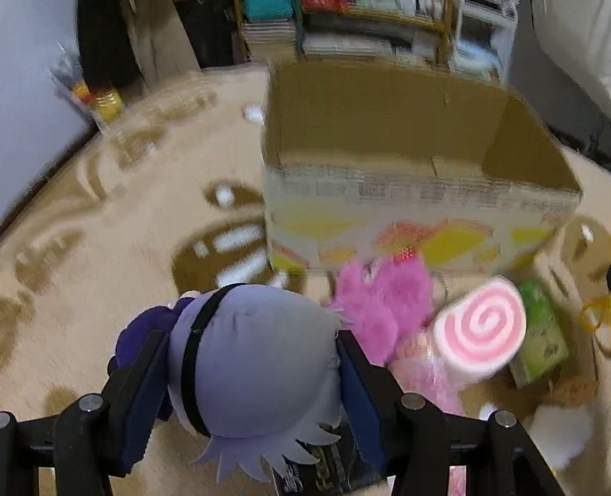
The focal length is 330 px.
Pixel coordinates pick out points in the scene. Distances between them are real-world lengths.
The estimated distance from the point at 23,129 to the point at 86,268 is 38.2 inches.
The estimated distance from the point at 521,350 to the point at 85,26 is 46.8 inches.
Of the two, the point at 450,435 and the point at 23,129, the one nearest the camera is the point at 450,435.
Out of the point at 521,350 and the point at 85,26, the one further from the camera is the point at 85,26.
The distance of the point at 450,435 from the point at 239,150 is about 13.2 inches.
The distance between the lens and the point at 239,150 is 13.6 inches.
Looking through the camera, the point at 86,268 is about 9.9 inches away.
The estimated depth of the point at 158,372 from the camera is 3.6 inches.
